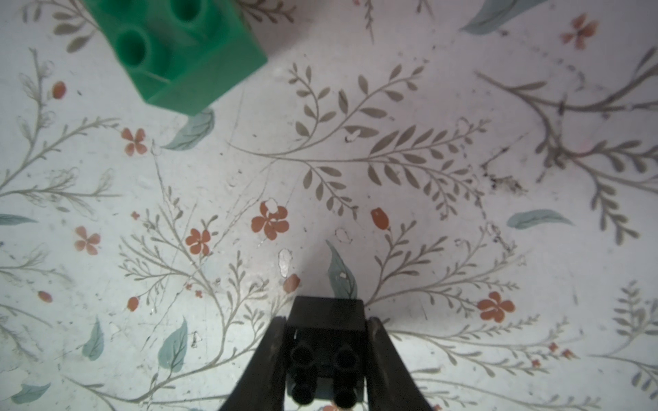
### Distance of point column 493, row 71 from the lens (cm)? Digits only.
8.7

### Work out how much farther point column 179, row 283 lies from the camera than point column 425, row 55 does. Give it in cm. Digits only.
2.6

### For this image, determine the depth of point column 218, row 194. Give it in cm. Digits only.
10.4

